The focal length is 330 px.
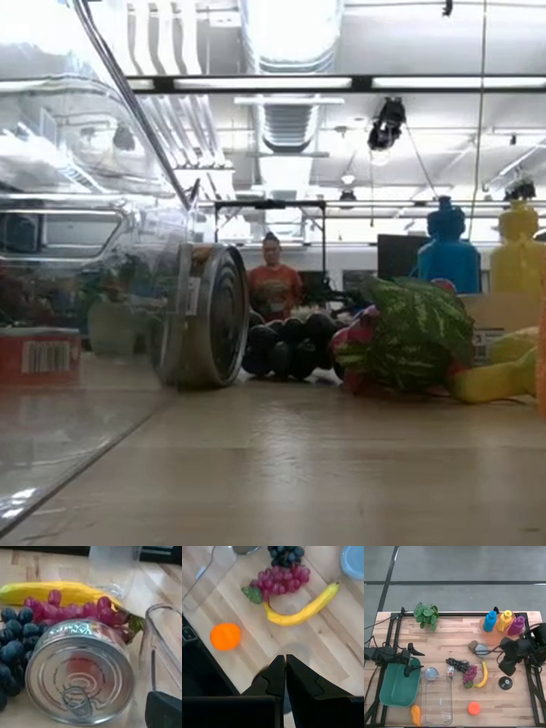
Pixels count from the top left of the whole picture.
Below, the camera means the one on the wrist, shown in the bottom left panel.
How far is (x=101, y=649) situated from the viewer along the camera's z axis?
0.832ft

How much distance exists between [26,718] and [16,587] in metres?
0.23

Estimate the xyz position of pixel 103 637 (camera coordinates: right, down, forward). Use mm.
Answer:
(8, 0, 255)

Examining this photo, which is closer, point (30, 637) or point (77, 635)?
point (77, 635)

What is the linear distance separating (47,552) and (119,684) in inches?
19.58

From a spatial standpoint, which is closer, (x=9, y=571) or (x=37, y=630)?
(x=37, y=630)

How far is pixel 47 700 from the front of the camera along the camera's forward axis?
27.3cm

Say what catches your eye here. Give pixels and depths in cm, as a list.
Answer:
- banana (76, 592): 46.2 cm

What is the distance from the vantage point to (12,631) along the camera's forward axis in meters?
0.33

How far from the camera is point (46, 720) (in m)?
0.28

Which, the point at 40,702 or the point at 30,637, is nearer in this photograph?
the point at 40,702

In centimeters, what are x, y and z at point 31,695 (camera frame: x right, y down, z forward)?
(-5.0, 4.9, 27.2)

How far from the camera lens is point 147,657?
40.4 centimetres

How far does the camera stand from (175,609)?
52.8 centimetres

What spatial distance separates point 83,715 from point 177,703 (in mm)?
187

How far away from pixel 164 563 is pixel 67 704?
1.883 feet

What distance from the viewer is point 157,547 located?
81.1 cm

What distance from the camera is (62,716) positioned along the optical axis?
0.921ft
